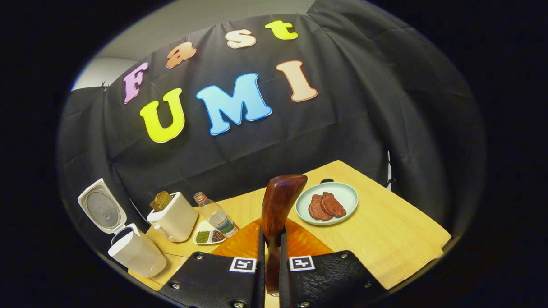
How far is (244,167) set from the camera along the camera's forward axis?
0.78 m

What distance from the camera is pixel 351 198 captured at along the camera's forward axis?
14.93 inches

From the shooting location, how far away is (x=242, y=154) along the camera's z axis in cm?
76.0

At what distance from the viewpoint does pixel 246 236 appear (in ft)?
0.32

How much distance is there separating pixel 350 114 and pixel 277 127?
1.382ft

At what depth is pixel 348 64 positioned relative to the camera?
0.60m

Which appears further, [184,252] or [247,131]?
[247,131]

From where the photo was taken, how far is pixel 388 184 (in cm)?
64.1

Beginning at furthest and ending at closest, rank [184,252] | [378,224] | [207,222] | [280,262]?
[207,222]
[184,252]
[378,224]
[280,262]

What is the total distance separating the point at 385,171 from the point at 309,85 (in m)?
0.71

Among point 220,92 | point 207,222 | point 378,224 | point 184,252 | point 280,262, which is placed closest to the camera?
point 280,262

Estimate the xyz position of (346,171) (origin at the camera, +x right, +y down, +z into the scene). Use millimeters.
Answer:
(308, 81, 563)

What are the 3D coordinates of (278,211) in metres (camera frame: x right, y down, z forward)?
(0.003, 0.044, 0.093)

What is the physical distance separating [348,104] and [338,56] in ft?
1.17

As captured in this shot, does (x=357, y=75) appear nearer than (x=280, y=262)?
No

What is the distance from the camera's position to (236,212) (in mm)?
544

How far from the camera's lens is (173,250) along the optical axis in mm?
344

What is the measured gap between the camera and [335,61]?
2.072ft

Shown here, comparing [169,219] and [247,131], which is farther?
[247,131]

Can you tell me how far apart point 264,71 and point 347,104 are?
0.51m

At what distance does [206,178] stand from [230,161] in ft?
0.61

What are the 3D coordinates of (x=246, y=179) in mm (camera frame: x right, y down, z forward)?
(-150, 162, 789)

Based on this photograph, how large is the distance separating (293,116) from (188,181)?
735mm
